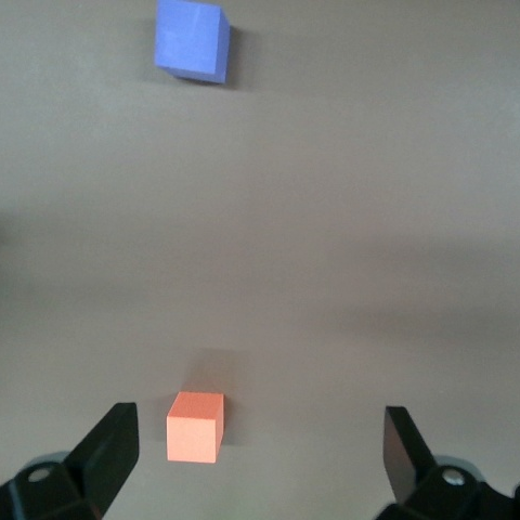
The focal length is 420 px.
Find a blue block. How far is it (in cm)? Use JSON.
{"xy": [193, 31], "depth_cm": 39.8}
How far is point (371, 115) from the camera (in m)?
0.47
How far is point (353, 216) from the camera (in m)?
0.50
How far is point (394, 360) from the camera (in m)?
0.55
